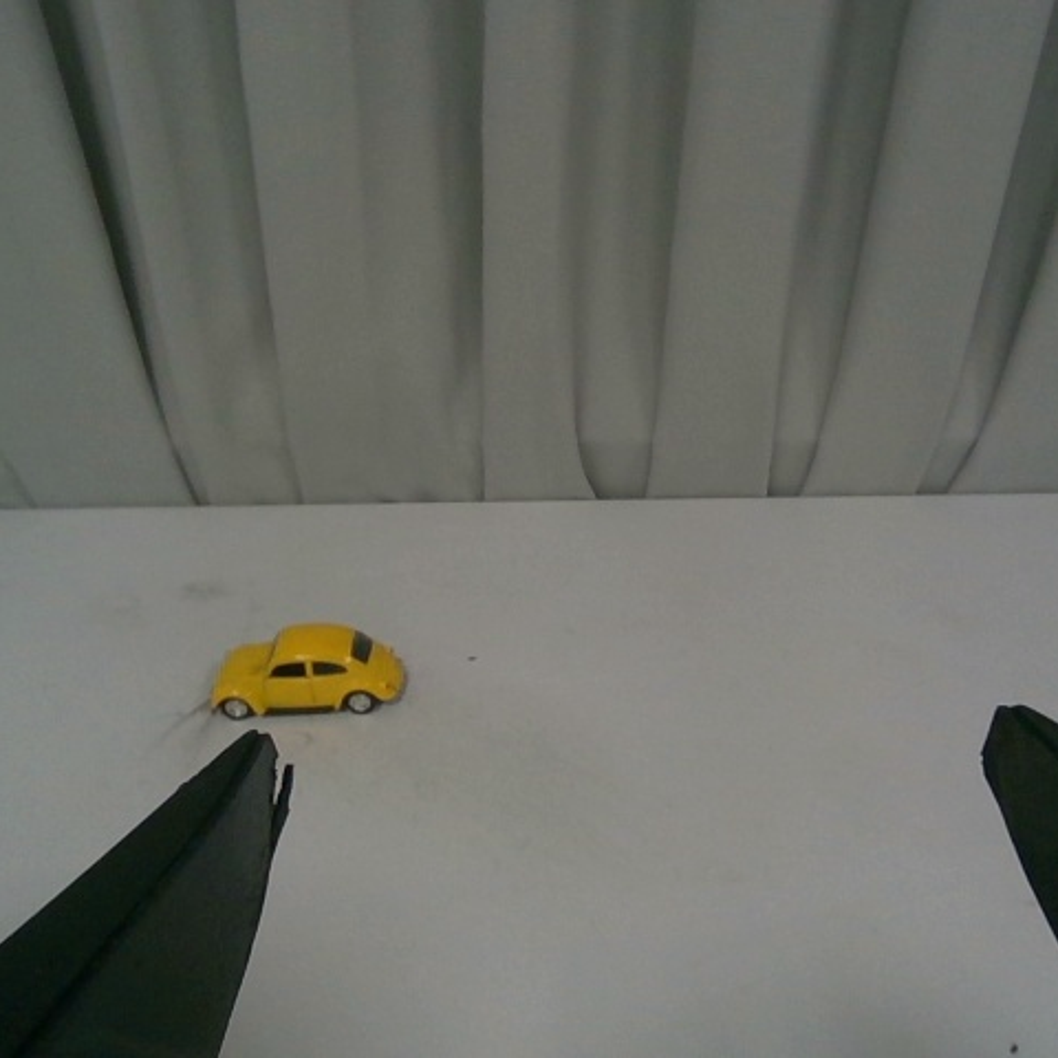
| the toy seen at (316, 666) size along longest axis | 96 mm |
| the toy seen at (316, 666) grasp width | 45 mm |
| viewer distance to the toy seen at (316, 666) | 449 mm |
